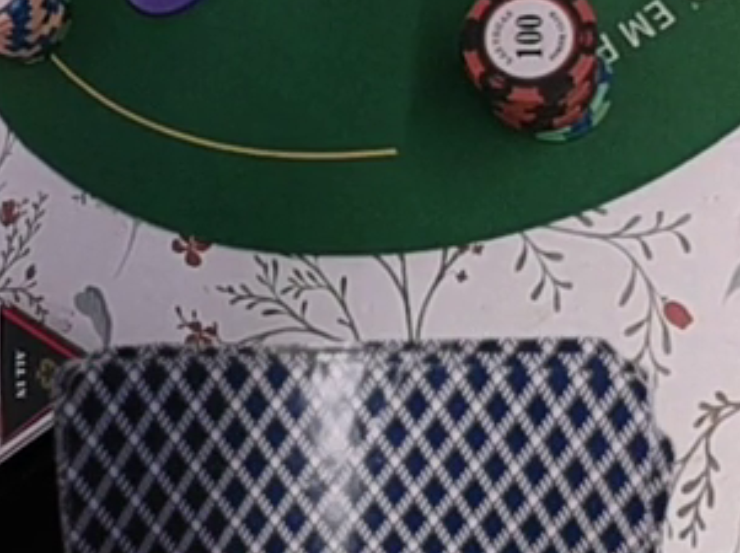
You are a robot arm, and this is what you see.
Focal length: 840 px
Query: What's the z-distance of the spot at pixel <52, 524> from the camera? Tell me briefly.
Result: About 11.4 inches.
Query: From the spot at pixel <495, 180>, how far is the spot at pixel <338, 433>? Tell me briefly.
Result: Best guess: 8.4 inches.
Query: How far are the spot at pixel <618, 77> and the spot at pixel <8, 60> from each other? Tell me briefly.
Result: Roughly 10.3 inches in a straight line.
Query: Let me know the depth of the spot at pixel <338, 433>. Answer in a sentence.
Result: It's 2.9 inches away.
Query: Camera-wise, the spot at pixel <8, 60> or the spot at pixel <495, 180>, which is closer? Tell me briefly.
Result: Looks like the spot at pixel <495, 180>.
